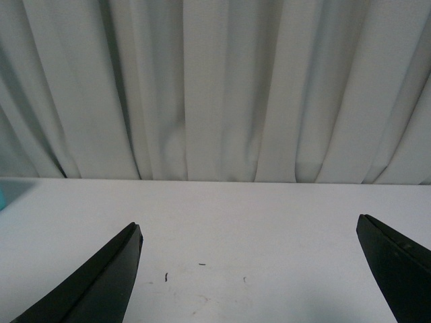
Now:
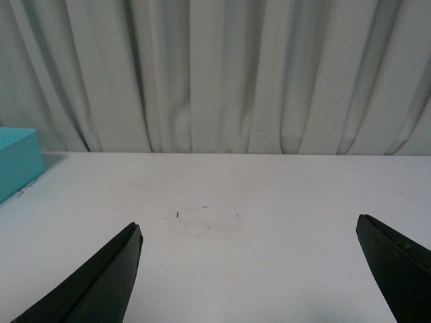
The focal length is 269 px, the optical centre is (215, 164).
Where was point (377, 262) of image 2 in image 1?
on the gripper
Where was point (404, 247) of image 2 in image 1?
on the gripper
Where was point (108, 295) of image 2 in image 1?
on the gripper
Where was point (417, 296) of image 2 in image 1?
on the gripper
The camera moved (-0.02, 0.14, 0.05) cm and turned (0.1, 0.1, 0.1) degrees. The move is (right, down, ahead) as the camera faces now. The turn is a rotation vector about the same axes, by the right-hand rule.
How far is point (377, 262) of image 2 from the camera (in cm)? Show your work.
Match in image 1: it moves with the camera, so can't triangulate
Depth by eye: about 8.9 cm
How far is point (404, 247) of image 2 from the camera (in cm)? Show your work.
Match in image 1: it moves with the camera, so can't triangulate
Depth by eye: about 7.9 cm
